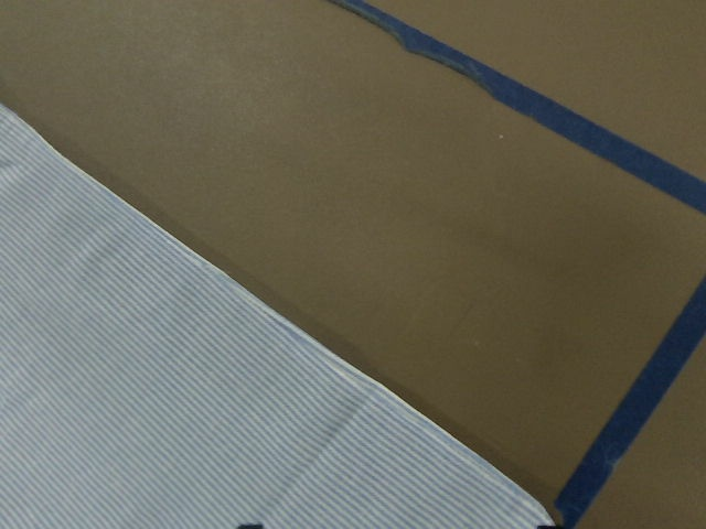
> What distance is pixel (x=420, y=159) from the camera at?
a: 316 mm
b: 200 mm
b: 200 mm
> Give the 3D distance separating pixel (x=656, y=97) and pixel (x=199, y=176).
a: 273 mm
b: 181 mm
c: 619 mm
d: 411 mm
b: 181 mm
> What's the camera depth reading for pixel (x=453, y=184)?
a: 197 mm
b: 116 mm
a: 197 mm
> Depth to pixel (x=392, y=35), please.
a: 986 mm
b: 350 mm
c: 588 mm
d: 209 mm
d: 209 mm
